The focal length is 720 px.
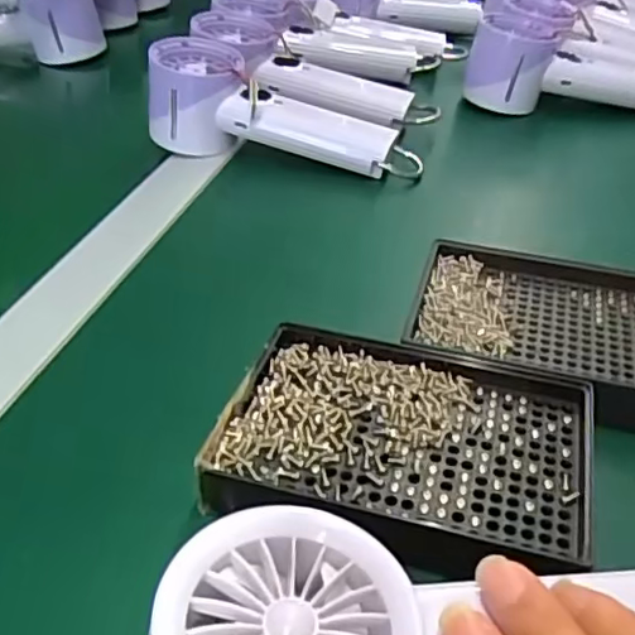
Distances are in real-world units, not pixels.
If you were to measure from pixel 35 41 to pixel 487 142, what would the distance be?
408 mm

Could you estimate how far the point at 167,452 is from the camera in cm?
33.0

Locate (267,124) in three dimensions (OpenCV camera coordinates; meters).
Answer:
(-0.033, -0.128, 0.473)

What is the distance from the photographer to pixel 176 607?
17.3cm

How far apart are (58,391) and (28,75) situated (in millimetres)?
456

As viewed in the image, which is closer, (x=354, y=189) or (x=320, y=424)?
(x=320, y=424)

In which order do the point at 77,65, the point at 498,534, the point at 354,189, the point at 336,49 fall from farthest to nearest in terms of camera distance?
the point at 77,65
the point at 336,49
the point at 354,189
the point at 498,534

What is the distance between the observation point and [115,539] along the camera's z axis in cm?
29.2

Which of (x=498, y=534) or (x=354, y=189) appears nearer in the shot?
(x=498, y=534)

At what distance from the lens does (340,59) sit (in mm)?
585

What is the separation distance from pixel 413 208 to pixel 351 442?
0.23m

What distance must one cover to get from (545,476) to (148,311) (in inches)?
8.37

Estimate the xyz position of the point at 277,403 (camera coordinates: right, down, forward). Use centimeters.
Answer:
(-1.6, 3.5, 29.3)

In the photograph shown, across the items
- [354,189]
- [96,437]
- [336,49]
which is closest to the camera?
[96,437]

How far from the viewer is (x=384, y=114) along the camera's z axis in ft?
1.70

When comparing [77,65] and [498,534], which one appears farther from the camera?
[77,65]

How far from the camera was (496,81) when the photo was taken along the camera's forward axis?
0.54 meters

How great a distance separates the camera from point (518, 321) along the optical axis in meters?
0.34

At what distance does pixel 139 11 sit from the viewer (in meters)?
0.77

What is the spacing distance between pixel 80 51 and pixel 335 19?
0.757 ft

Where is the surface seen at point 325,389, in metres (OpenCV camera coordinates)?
(0.003, 0.030, 0.303)

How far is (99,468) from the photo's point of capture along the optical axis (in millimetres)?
313

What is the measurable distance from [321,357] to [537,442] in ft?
0.32
